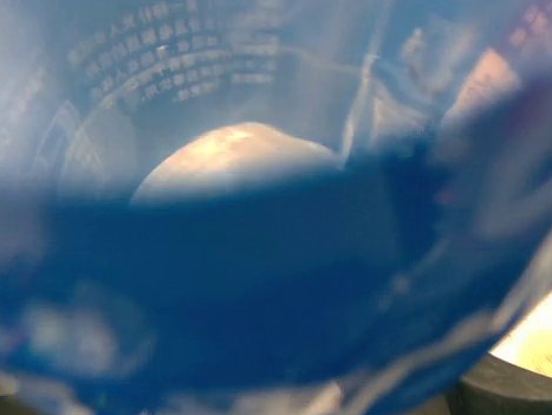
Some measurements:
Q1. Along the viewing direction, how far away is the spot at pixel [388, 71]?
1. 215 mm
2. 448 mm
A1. 2. 448 mm

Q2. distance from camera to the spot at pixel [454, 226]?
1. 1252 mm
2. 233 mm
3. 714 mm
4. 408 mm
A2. 4. 408 mm

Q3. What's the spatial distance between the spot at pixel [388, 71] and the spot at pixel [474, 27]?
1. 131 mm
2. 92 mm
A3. 2. 92 mm

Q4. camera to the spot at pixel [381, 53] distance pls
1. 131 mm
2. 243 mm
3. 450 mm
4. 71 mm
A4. 3. 450 mm

